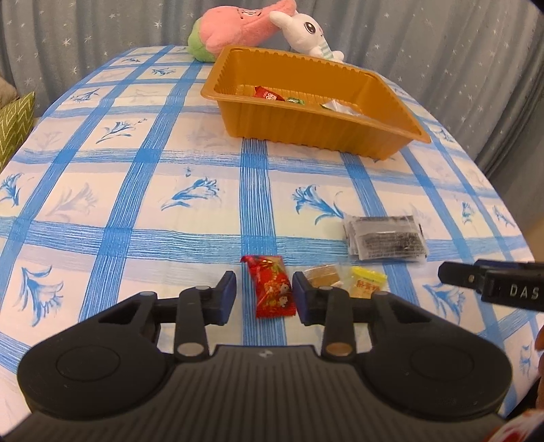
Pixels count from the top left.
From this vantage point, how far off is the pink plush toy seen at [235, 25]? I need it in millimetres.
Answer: 393
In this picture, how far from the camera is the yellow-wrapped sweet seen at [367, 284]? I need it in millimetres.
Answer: 173
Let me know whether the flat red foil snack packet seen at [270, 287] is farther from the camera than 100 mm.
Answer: Yes.
